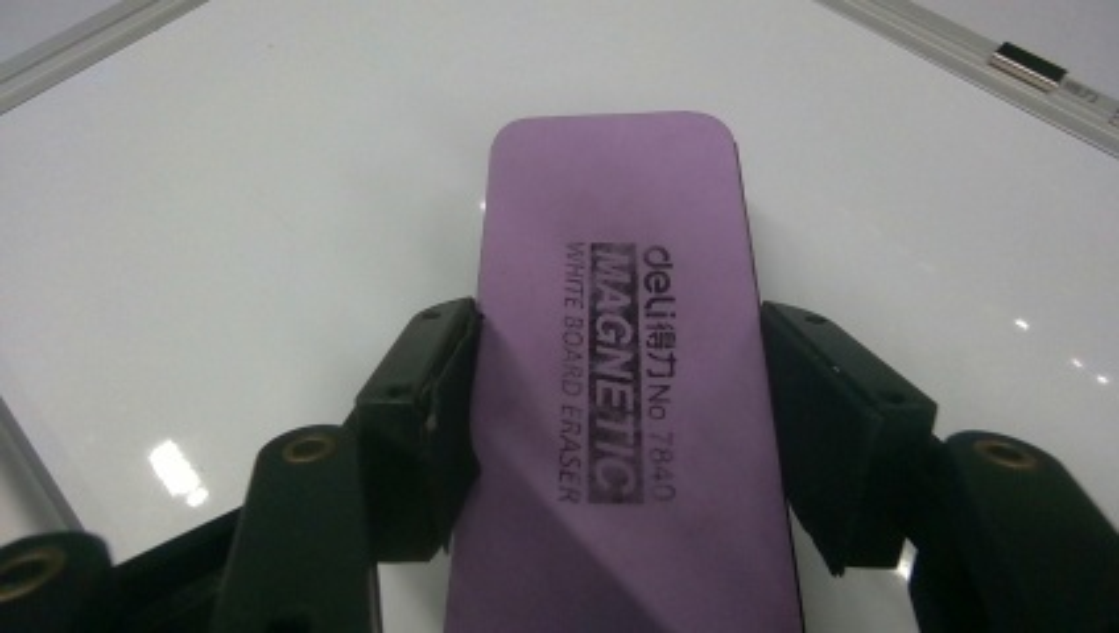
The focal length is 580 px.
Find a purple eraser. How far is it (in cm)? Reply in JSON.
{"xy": [624, 526], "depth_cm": 7.6}
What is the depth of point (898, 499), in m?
0.067
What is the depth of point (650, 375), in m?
0.083
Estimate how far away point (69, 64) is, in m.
0.169
